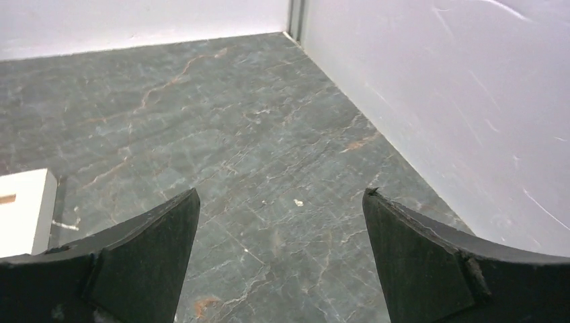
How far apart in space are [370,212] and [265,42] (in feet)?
1.50

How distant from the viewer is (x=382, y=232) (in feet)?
0.40

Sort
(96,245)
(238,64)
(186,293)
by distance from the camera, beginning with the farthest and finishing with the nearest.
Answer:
(238,64), (186,293), (96,245)

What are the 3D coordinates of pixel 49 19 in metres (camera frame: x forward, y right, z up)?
(0.430, -0.349, 0.213)

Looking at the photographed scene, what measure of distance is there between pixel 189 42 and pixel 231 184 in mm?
323

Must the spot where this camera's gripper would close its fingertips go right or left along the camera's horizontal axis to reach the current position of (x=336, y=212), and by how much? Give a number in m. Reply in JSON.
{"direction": "right", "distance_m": 0.054}

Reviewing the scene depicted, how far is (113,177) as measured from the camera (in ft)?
0.96

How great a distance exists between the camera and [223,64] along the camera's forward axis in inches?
18.11

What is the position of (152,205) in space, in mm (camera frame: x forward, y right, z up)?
(276, -124, -41)

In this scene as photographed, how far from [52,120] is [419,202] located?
430 mm

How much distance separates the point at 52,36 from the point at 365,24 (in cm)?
47.2

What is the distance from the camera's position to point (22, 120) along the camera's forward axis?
1.114 ft

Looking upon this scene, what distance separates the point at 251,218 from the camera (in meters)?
0.28

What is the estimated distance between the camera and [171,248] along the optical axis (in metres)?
0.11

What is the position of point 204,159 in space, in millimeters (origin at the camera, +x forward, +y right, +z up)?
(321, -87, 4)

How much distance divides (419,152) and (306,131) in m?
0.14

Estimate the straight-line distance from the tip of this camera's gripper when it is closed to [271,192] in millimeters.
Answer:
148

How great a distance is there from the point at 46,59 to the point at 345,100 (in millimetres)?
447

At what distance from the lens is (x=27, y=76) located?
39.9 cm

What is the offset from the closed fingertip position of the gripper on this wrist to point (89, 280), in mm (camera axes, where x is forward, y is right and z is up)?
(-84, -42, -10)

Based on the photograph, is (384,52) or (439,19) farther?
(384,52)

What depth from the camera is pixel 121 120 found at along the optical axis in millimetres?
352

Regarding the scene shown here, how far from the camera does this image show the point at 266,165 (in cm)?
32.1

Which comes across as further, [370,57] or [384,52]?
[370,57]

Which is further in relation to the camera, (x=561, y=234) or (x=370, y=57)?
(x=370, y=57)

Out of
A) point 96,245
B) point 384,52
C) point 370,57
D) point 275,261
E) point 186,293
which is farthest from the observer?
point 370,57

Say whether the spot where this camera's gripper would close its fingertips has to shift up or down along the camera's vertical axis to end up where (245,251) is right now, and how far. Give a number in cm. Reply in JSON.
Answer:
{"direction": "down", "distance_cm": 6.0}
